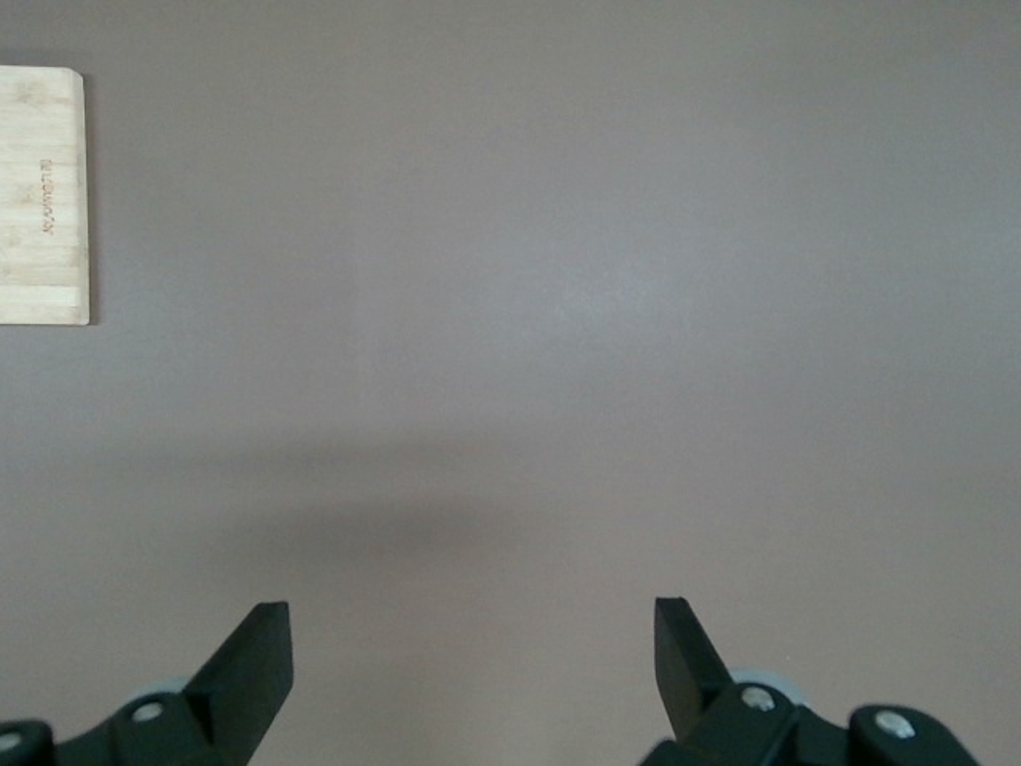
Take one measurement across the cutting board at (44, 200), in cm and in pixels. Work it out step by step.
Physical size ~ 23.6 cm
Opposite edges: (44, 67), (44, 323)
Apparent size = 323 - 67 = 256 px
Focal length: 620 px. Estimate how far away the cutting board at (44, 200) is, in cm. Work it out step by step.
Depth = focal length * physical size / apparent size = 620 * 23.6 / 256 = 57.2 cm
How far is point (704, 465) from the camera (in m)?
0.611
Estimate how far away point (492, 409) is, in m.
0.605
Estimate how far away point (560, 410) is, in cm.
60.6
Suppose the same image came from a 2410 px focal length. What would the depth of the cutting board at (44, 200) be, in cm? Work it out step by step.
Depth = focal length * physical size / apparent size = 2410 * 23.6 / 256 = 222.2 cm
